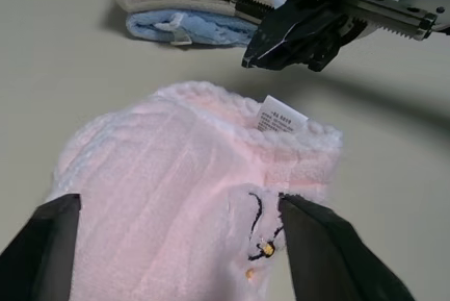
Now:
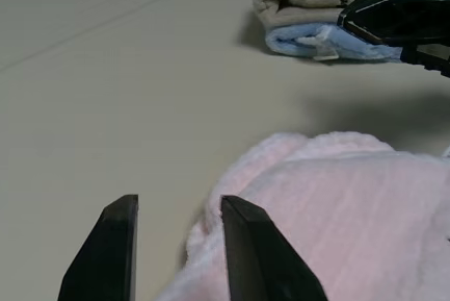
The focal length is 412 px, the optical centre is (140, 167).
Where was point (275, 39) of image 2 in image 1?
[135, 24]
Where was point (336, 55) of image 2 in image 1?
[189, 41]
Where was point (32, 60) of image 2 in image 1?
out of view
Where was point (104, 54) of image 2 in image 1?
out of view
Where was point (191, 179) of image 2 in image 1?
[45, 173]
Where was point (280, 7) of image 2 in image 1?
out of view
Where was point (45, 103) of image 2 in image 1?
out of view
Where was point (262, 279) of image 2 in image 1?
on the gripper
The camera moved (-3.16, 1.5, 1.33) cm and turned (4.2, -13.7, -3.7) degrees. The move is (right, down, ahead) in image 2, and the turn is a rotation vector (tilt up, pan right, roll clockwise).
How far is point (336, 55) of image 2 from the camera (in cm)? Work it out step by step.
Match in image 1: (189, 41)
Lens distortion: small
Corrected for the turn = (189, 41) rotated by (-4.2, 13.7, 3.7) degrees = (299, 74)
Parallax in x = 299 − 336 = -37 px
Pixels from centre = 299 − 140 = 159 px
Depth = (focal length × move right − pixels from centre × move ahead) / parallax = (412 × (-3.16) − 159 × 1.33) / (-37) = (-1301.92 − 211.47) / (-37) = -1513.39 / (-37) = 40.9 cm
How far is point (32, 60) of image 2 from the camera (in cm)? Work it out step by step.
Match in image 1: out of view, so can't triangulate
Depth by eye ≈ 43.9 cm
